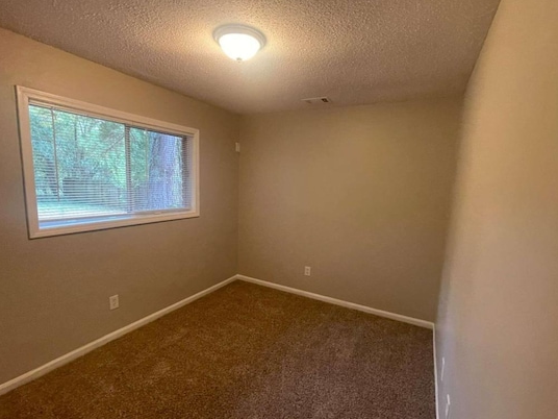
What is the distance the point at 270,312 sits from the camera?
3.02m

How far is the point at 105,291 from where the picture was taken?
2342 millimetres

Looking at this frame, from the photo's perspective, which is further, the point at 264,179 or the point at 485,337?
the point at 264,179

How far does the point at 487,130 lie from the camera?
121 centimetres

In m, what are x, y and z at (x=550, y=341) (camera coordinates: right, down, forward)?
(0.48, 0.23, 0.48)

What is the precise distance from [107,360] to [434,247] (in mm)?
3051

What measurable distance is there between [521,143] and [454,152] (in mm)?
2037

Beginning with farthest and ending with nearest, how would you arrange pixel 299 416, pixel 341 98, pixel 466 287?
pixel 341 98 → pixel 299 416 → pixel 466 287

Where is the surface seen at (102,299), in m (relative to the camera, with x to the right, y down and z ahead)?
(-1.50, 0.77, 2.32)

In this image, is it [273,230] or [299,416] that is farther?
[273,230]

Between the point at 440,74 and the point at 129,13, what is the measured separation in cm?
208

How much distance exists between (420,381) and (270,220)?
7.56ft

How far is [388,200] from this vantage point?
2.89 metres

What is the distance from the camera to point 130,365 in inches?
82.2

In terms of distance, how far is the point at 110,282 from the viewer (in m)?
2.37

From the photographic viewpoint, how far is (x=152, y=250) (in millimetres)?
2704

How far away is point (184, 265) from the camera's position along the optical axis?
3.07 metres

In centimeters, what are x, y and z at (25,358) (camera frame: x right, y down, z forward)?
(-176, 103, 189)

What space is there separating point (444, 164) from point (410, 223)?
639 millimetres

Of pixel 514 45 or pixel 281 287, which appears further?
pixel 281 287

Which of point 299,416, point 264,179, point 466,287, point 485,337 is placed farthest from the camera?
point 264,179

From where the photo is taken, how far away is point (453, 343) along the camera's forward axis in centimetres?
146

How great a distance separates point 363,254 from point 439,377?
1.38m
